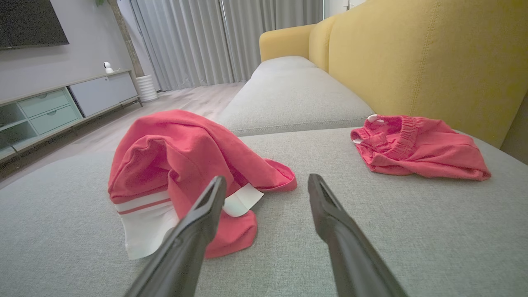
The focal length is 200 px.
how wide is the red garment located at (406, 144), more than 30 mm? Answer yes or no.
yes
Distance of the red garment located at (406, 144) from the lens? A rough figure will do. Use a full sentence.
The red garment located at (406, 144) appears at a camera distance of 269 mm.
